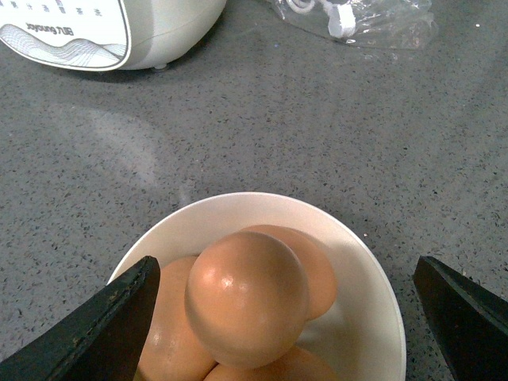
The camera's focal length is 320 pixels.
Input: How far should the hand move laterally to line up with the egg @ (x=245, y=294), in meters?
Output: left 0.01
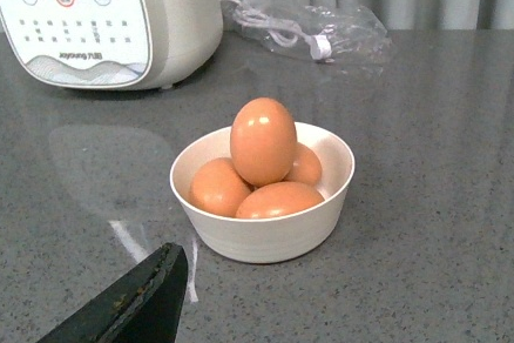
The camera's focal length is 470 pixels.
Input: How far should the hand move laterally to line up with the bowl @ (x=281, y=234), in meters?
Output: left 0.03
